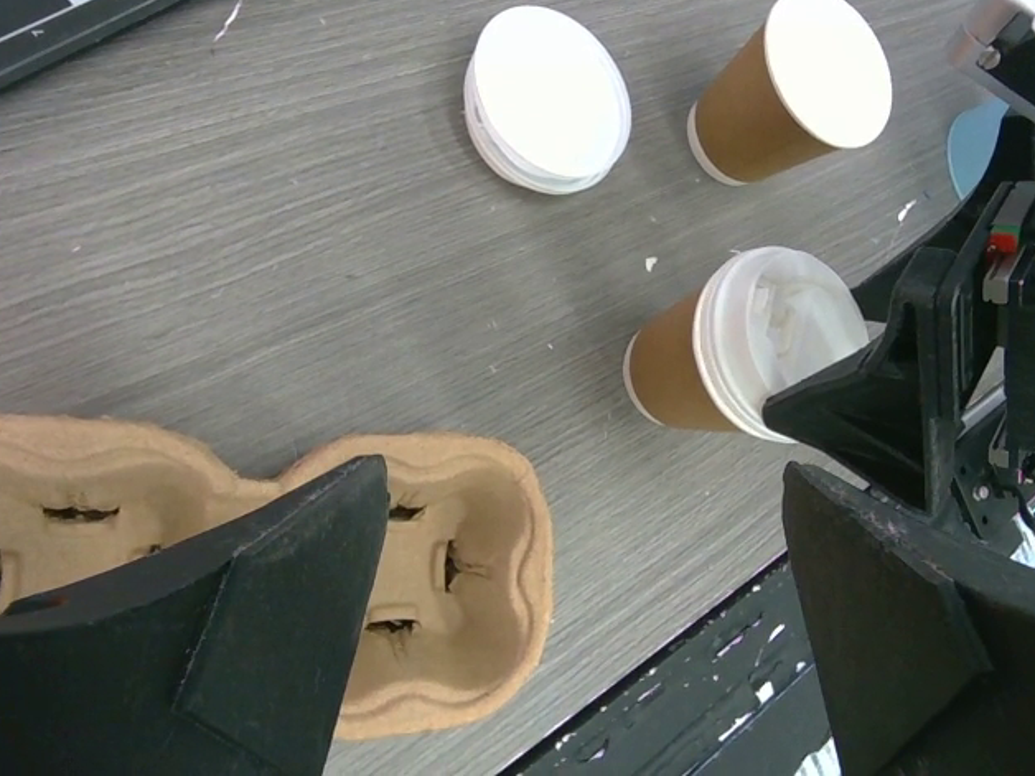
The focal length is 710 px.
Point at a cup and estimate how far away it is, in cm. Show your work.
Location: (796, 101)
Edge pixels: (735, 55), (851, 147)
Size in the image = √((851 − 735)² + (147 − 55)²) = 148 px
True size ≈ 7.9 cm
Distance from the camera = focal length × true size ÷ size in the image = 710 × 7.9 ÷ 148 = 37.9 cm
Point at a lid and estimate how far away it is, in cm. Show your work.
Location: (549, 83)
Edge pixels: (484, 28), (616, 159)
Size in the image = √((616 − 484)² + (159 − 28)²) = 186 px
True size ≈ 9.2 cm
Distance from the camera = focal length × true size ÷ size in the image = 710 × 9.2 ÷ 186 = 35.1 cm
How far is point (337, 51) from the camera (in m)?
0.349
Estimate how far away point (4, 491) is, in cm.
22.1
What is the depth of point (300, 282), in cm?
32.7
